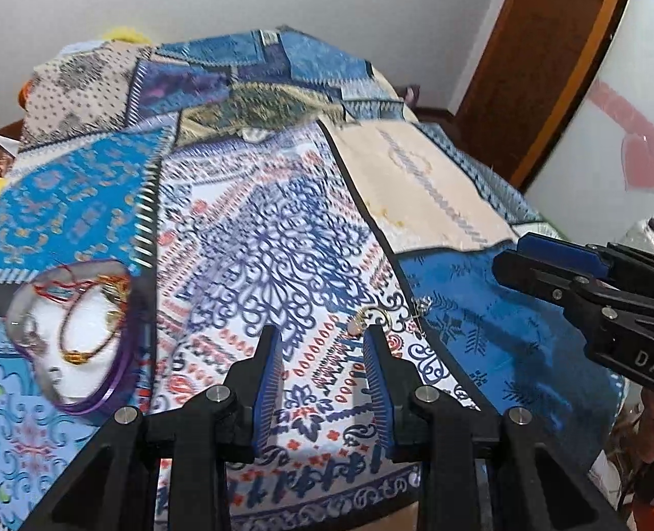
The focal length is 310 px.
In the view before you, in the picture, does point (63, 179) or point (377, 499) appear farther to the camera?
point (63, 179)

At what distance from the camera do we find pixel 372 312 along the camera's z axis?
17.3cm

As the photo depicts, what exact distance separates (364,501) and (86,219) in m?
0.280

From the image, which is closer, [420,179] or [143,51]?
[420,179]

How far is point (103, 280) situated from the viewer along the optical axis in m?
0.159

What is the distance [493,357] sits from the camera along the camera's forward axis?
15.0 centimetres

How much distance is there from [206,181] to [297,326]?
0.174 metres

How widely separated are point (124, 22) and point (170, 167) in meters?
1.253

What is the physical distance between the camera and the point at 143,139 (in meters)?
0.326

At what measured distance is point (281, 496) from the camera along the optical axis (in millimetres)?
99

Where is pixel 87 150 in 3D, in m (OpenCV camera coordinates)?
(-0.286, -0.135, 0.274)

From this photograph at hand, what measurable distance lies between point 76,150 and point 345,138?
32.4 centimetres

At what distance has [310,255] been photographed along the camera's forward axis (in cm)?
18.6

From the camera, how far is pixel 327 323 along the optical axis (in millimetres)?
165

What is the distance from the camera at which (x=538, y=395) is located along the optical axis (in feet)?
0.417

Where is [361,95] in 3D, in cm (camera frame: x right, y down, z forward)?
(7.1, -34.1, 56.1)

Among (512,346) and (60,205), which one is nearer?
(512,346)
